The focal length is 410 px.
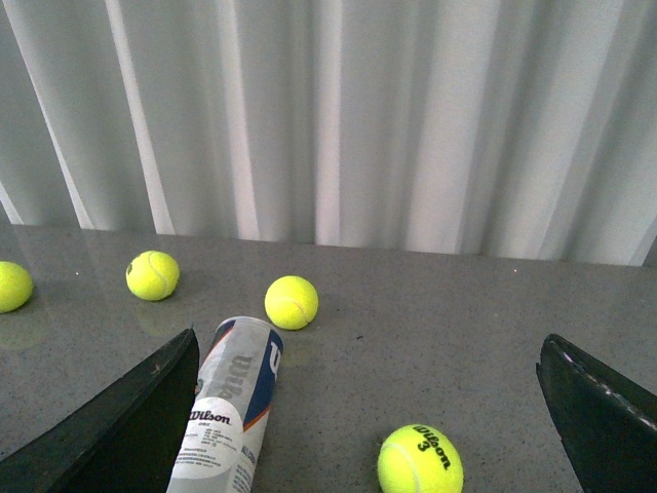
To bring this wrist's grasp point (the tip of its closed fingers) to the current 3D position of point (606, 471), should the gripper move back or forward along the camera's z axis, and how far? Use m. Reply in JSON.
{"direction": "back", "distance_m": 0.022}

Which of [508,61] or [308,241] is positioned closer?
[508,61]

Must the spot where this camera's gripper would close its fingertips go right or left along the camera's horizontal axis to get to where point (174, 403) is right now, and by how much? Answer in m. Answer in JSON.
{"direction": "left", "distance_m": 0.041}

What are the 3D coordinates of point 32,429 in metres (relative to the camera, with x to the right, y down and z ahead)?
(-0.288, 0.173, 0.393)

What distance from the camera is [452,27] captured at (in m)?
0.530

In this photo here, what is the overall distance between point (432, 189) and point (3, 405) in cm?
61.0

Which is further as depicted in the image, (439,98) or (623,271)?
(623,271)

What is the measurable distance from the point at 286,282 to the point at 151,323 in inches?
7.46

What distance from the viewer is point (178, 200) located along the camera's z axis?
709 millimetres

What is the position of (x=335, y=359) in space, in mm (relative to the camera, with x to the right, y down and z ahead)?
(7, 127, 480)

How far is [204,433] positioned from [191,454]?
18 millimetres

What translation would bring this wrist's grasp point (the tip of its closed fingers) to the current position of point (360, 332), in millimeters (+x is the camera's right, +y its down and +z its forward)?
(33, 80, 421)

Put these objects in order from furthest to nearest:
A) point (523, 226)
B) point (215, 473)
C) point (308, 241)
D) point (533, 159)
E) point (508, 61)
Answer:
point (308, 241) > point (523, 226) > point (533, 159) > point (508, 61) > point (215, 473)

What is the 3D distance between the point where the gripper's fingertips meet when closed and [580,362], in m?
0.048

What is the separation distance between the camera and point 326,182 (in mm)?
661

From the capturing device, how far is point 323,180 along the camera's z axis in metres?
0.662

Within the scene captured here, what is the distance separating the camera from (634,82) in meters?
0.566

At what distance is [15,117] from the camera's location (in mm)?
657

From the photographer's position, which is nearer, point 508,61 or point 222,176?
point 508,61

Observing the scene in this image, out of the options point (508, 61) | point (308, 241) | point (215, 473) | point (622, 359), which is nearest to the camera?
point (215, 473)

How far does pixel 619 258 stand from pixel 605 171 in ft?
0.510

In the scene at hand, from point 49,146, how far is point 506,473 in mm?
790

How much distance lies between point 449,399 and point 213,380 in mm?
245

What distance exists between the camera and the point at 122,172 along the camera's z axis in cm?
72.0

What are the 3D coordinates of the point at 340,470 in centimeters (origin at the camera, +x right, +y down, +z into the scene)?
(1.0, 19.6, 36.4)

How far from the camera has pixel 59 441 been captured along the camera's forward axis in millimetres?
64

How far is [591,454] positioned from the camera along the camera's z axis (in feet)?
0.269
